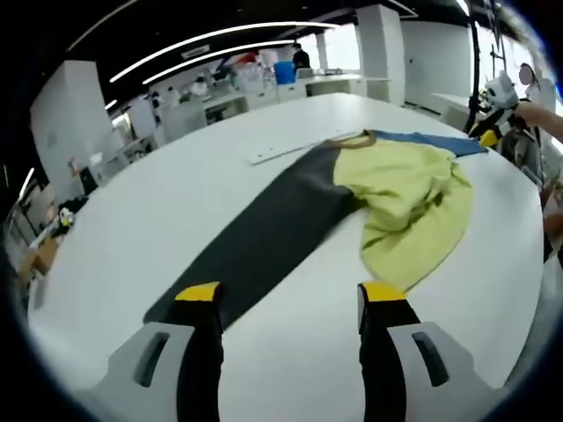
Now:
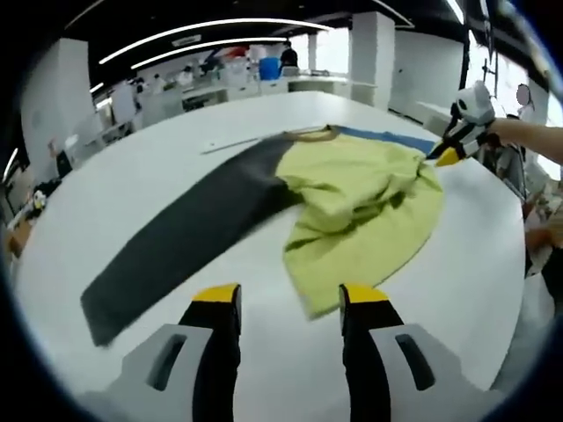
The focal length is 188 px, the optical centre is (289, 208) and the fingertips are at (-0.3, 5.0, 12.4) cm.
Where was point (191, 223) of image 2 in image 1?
[265, 234]
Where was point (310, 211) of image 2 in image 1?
[377, 214]
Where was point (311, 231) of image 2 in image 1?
[379, 231]
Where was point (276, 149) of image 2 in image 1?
[325, 157]
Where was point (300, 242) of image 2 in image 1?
[372, 241]
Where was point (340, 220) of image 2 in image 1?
[403, 220]
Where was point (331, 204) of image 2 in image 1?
[394, 207]
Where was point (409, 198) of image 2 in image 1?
[447, 196]
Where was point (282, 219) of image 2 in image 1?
[352, 222]
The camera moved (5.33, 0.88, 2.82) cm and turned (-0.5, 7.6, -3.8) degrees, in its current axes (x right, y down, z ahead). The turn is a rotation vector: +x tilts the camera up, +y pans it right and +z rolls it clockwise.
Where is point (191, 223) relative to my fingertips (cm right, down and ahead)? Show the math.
Same point in image 1: (265, 234)
Lens distortion: too large to triangulate
Estimated depth ≈ 19.7 cm
Right of the camera ≈ -11.4 cm
Down from the camera ≈ 1.8 cm
From the fingertips = (right, down, depth) - fingertips = (-11.4, 1.8, 19.7) - (-0.3, 5.0, 12.4) = (-11.1, -3.2, 7.3) cm
Would closing now pinch that exact spot? no
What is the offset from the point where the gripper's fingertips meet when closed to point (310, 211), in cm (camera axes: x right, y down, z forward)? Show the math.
Same point in image 1: (377, 214)
Lens distortion: too large to triangulate
Estimated depth ≈ 18.2 cm
Right of the camera = (x - centre x) · depth / focal length = (310 - 289) · 18.2 / 188 = 2.0 cm
Down from the camera = (y - centre y) · depth / focal length = (211 - 208) · 18.2 / 188 = 0.3 cm
From the fingertips = (right, down, depth) - fingertips = (2.0, 0.3, 18.2) - (-0.3, 5.0, 12.4) = (2.3, -4.7, 5.8) cm
Would closing now pinch that exact spot? no
